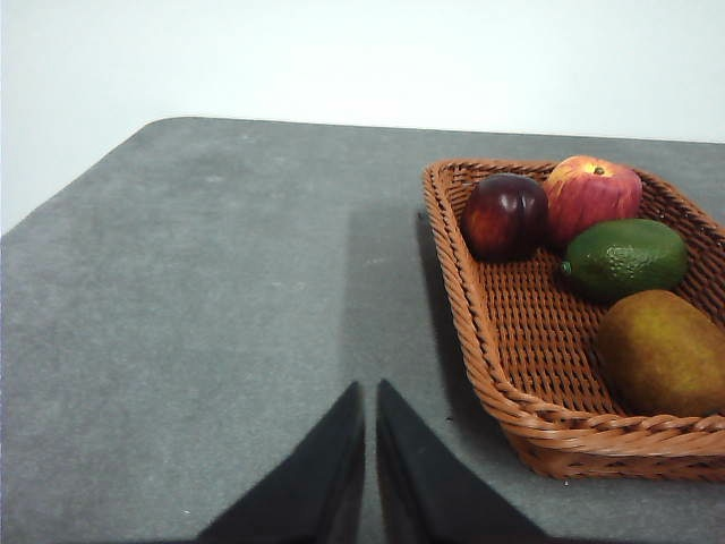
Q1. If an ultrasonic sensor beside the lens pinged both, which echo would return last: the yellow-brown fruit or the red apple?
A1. the red apple

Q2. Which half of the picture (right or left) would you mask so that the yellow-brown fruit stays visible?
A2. left

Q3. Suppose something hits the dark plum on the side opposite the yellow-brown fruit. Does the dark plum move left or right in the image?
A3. right

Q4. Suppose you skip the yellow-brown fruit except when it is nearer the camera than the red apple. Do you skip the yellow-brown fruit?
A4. no

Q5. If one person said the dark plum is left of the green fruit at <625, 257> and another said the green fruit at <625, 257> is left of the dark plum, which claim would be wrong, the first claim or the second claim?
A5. the second claim

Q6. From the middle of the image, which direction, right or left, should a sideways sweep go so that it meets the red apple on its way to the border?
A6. right

